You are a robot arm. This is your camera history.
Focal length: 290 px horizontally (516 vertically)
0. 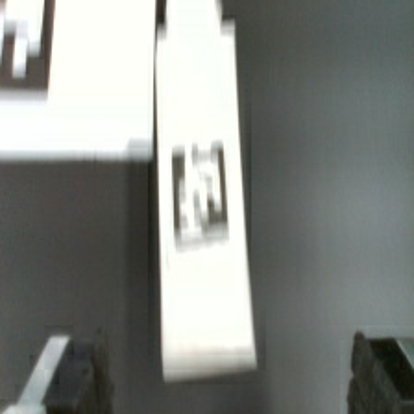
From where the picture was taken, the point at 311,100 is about 14.5 cm away.
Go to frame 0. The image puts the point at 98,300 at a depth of 12.5 cm.
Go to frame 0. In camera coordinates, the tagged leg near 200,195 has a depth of 10.6 cm.
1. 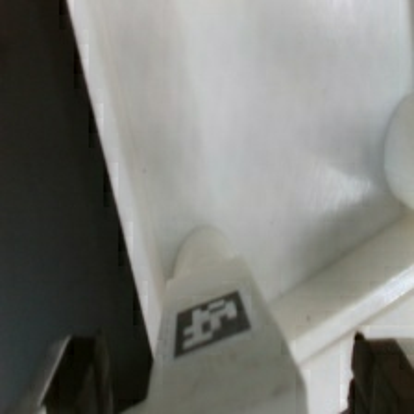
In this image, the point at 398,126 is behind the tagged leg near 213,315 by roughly 6.1 cm.
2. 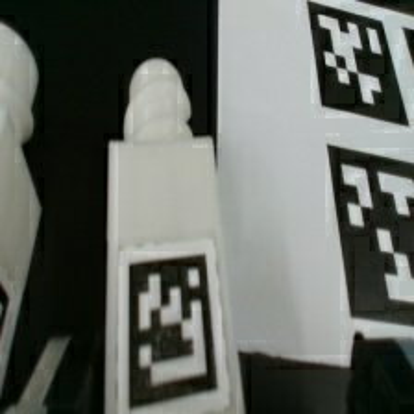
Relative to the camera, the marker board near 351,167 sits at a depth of 13.6 cm.
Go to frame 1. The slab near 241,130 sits 13.9 cm from the camera.
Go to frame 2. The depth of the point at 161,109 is 9.7 cm.
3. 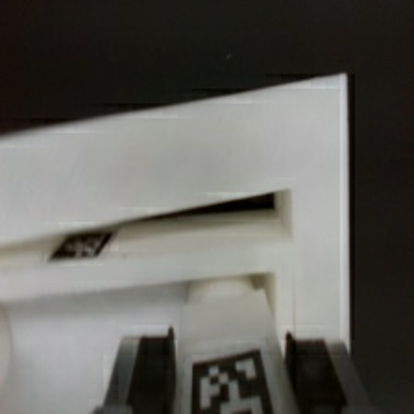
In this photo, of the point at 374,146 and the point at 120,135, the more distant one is the point at 374,146.
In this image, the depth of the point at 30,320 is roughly 13.4 cm.
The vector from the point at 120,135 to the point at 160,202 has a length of 2.0 cm.
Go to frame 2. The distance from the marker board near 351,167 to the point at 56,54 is 13.9 cm.
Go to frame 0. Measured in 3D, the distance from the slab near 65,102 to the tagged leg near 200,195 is 7.7 cm.
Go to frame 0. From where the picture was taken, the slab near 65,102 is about 13.9 cm away.
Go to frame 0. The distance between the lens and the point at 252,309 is 12.8 cm.
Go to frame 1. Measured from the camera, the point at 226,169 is 14.1 cm away.
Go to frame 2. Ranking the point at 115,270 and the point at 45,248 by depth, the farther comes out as the point at 45,248.
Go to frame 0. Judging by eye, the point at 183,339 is 9.8 cm from the camera.
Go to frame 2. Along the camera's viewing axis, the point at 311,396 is 10.0 cm out.
